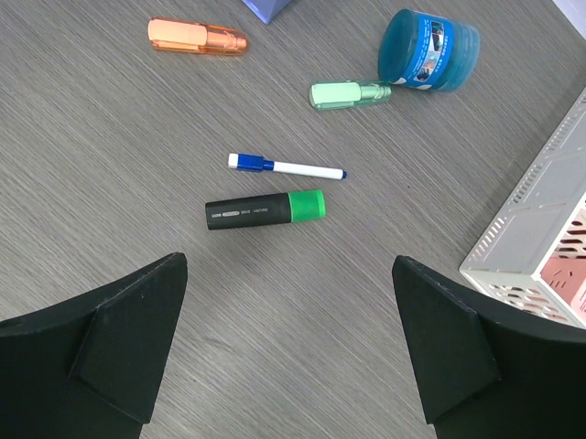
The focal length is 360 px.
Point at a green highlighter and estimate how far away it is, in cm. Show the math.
Location: (328, 95)
Opposite edges: (349, 79), (351, 106)
Apparent span = √((351 - 349)² + (106 - 79)²) = 27 px
Actual span ≈ 2.6 cm
Depth = focal length × actual span / apparent span = 360 × 2.6 / 27 = 34.7 cm
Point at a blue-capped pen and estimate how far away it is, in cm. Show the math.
Location: (243, 162)
Opposite edges: (228, 160), (346, 175)
Apparent span = √((346 - 228)² + (175 - 160)²) = 119 px
Actual span ≈ 11.2 cm
Depth = focal length × actual span / apparent span = 360 × 11.2 / 119 = 33.9 cm
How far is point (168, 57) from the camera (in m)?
0.320
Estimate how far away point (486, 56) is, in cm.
40.6
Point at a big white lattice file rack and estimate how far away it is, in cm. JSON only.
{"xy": [537, 229], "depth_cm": 31.9}
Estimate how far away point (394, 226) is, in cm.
35.8
